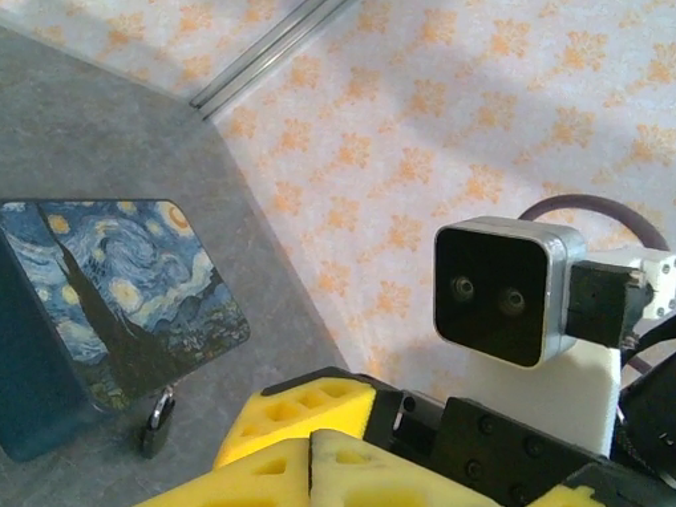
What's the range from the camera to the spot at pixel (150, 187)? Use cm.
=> 54.1 centimeters
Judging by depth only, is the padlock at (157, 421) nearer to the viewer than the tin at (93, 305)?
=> No
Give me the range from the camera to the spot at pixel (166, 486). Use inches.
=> 13.7 inches
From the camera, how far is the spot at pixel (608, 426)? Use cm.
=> 15.9 centimeters
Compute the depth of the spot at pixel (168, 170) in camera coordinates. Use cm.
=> 59.5 centimeters
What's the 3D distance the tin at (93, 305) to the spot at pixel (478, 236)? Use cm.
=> 21.4 centimeters
